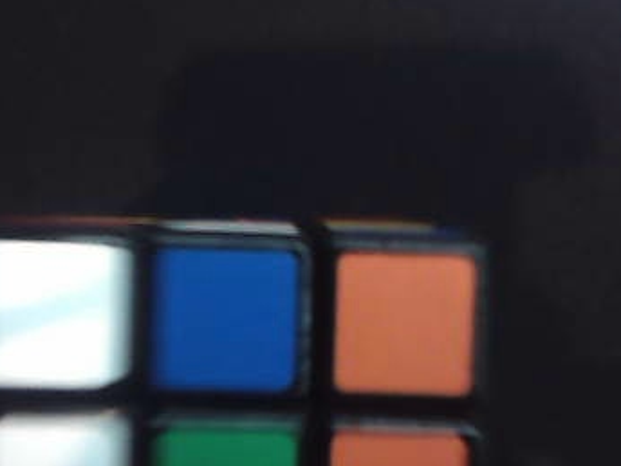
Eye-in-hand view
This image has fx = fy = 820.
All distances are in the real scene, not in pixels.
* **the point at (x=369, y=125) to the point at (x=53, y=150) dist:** 6 cm
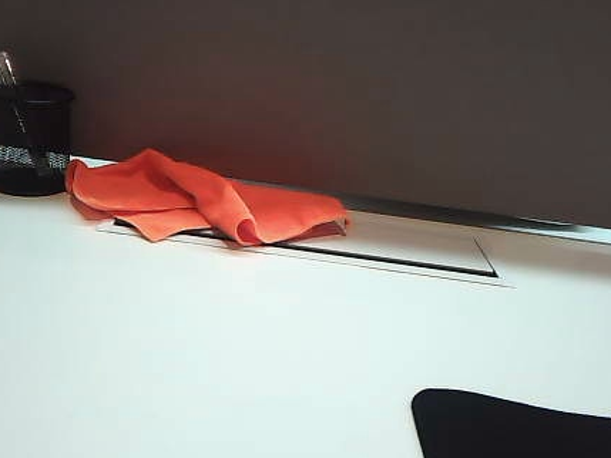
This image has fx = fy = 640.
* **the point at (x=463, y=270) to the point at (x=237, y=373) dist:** 29 cm
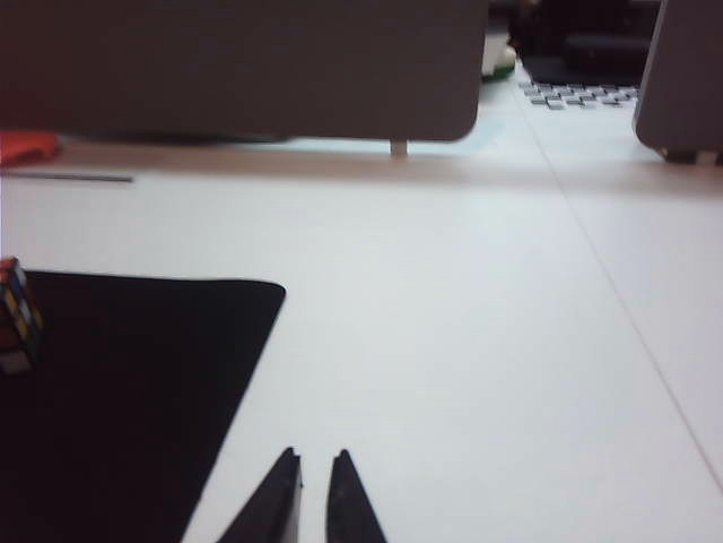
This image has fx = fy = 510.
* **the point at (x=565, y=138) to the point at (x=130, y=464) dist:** 72 cm
